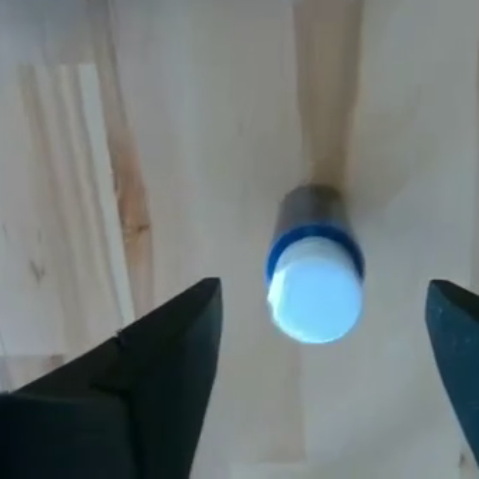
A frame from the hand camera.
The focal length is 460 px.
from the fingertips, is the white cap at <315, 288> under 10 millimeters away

no

